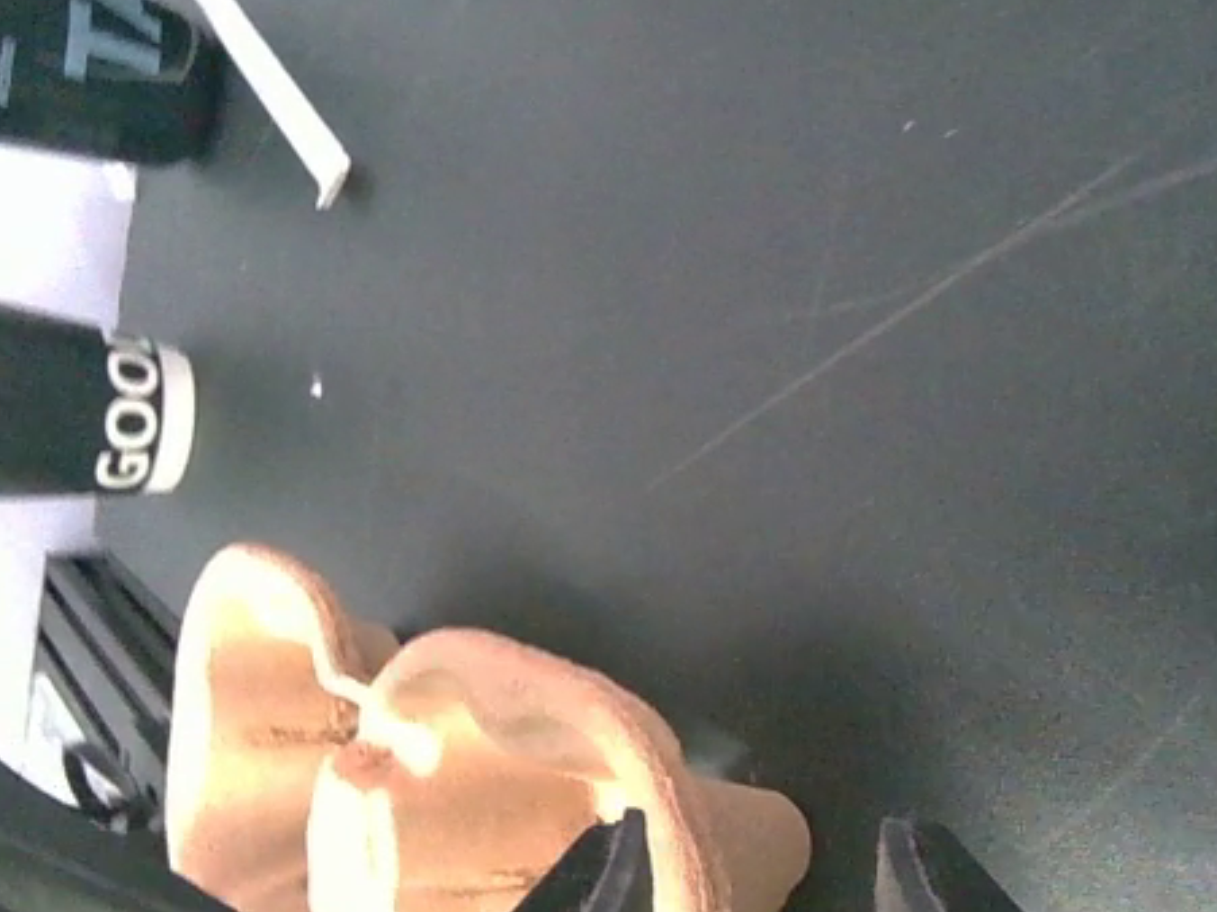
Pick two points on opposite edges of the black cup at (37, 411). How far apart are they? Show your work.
True size ≈ 6.7 cm
Opposite edges: (37, 314), (37, 492)
Size in the image = 492 - 314 = 178 px
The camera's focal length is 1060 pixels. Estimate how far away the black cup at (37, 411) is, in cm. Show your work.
Depth = focal length * true size / size in the image = 1060 * 6.7 / 178 = 39.9 cm
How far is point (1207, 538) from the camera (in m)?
0.138
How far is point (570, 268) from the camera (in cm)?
24.3
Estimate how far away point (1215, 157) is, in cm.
13.9
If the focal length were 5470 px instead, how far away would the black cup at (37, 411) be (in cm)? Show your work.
Depth = focal length * true size / size in the image = 5470 * 6.7 / 178 = 205.9 cm
